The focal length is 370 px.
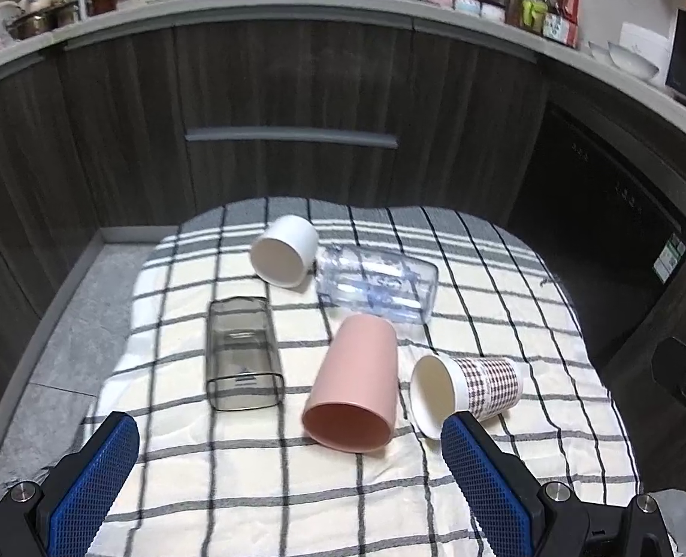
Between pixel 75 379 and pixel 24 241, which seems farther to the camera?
pixel 75 379

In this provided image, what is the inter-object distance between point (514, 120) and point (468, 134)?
14.8 centimetres

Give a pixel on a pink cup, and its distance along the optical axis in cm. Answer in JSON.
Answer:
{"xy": [354, 383], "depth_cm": 26.1}

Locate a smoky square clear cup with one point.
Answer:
[244,356]

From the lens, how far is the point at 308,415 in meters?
0.270

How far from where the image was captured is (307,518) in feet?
0.779

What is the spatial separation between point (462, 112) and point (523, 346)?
0.740 m

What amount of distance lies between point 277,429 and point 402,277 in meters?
0.190

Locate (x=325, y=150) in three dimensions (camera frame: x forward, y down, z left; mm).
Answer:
(976, -356, 40)

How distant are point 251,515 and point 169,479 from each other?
7.4 centimetres

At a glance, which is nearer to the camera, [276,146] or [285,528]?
[285,528]

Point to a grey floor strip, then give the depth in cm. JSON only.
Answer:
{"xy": [67, 334], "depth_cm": 85.8}

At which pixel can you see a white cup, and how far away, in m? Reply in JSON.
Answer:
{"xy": [286, 251], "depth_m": 0.386}

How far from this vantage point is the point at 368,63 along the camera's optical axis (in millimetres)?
811

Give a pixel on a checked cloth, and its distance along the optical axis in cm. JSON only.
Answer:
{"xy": [294, 532], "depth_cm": 22.7}

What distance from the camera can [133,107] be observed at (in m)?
0.824

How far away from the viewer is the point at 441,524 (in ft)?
0.795

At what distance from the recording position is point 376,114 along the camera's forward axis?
908 mm

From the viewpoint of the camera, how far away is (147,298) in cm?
38.2

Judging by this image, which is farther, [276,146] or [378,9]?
[276,146]

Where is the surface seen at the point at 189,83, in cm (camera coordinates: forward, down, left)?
(80.6, -52.4, 38.0)

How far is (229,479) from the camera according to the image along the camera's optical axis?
0.825ft
